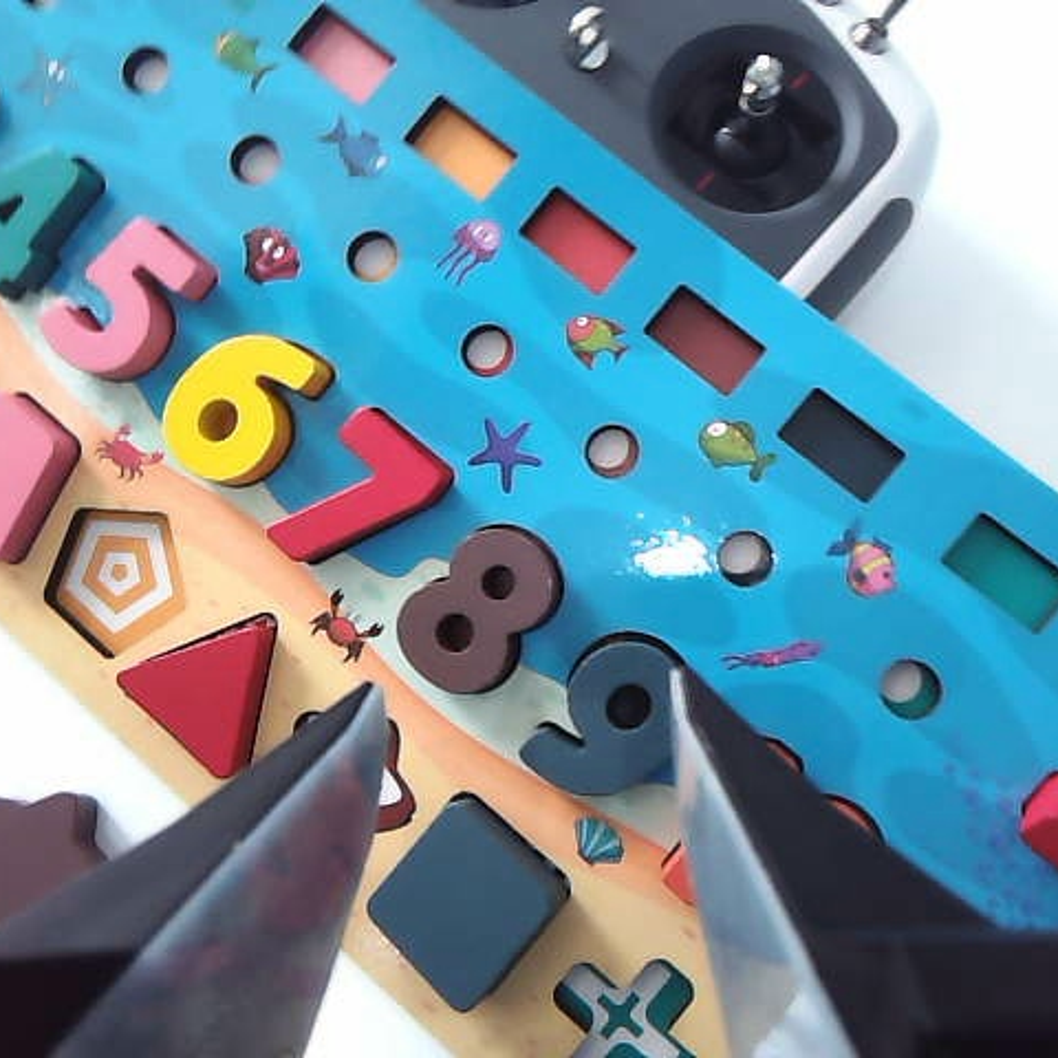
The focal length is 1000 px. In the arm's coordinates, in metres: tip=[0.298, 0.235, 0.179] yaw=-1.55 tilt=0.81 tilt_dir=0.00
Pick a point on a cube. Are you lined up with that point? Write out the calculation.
Cube: pixel (468, 900)
Spot straight below the gripper: (512, 790)
Offset right in the image ~ -0.007 m
Offset up in the image ~ -0.024 m
Image right, in the arm's axes = (cos(yaw), sin(yaw)) = (cos(-1.55), sin(-1.55)) = (0.021, -1.000)
Image up, in the arm's axes = (-sin(yaw), cos(yaw)) = (1.000, 0.021)
Move = offset right * image right + offset up * image up = -0.007 * (0.021, -1.000) + (-0.024) * (1.000, 0.021) = (-0.024, 0.006) m
Target = tip + move = (0.298, 0.235) + (-0.024, 0.006) = (0.274, 0.241) m
Distance to move = sqrt((-0.024)**2 + 0.006**2) = 0.025 m
Lined up (within 0.02 m)? 0.025 >= 0.02, so no
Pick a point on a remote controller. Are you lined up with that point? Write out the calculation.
Remote controller: pixel (750, 122)
Spot straight below the gripper: (512, 790)
Offset right in the image ~ 0.046 m
Offset up in the image ~ 0.165 m
Image right, in the arm's axes = (cos(yaw), sin(yaw)) = (cos(-1.55), sin(-1.55)) = (0.021, -1.000)
Image up, in the arm's axes = (-sin(yaw), cos(yaw)) = (1.000, 0.021)
Move = offset right * image right + offset up * image up = 0.046 * (0.021, -1.000) + 0.165 * (1.000, 0.021) = (0.166, -0.043) m
Target = tip + move = (0.298, 0.235) + (0.166, -0.043) = (0.464, 0.192) m
Distance to move = sqrt(0.166**2 + (-0.043)**2) = 0.171 m
Lined up (within 0.02 m)? 0.171 >= 0.02, so no
